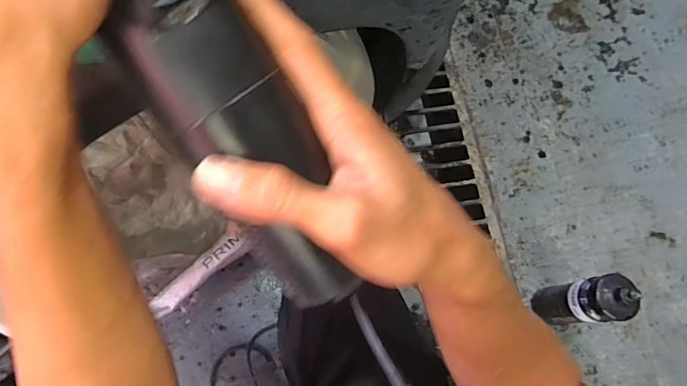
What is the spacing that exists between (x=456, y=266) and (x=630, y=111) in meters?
1.219

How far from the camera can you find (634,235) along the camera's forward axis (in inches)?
43.15

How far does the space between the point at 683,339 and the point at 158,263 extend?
1.119 metres

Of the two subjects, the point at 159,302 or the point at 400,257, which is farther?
the point at 159,302

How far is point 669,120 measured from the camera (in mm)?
1186

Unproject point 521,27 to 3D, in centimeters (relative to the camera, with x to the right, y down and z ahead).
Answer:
(48.5, -45.1, 124.2)

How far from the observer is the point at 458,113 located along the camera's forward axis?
3.791 feet

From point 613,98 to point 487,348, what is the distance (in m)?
1.146

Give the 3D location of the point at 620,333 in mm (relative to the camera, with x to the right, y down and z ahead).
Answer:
(620, 316, 1007)

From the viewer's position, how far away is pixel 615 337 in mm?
1004

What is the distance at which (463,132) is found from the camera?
3.727ft

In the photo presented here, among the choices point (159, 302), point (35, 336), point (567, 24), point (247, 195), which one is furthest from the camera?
point (567, 24)

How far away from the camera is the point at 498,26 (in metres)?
1.238

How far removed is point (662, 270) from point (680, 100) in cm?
47.8

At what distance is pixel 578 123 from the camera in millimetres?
1169

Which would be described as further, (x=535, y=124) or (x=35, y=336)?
(x=535, y=124)

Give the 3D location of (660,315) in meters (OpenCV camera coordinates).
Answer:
(0.723, 0.281, 1.030)

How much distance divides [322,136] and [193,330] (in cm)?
82.4

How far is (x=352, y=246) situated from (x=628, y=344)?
42.50 inches

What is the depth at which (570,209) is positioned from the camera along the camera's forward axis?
1.093 metres

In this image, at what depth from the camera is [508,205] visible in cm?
107.9

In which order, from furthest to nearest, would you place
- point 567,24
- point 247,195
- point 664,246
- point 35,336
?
point 567,24
point 664,246
point 35,336
point 247,195

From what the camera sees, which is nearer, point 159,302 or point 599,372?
point 159,302
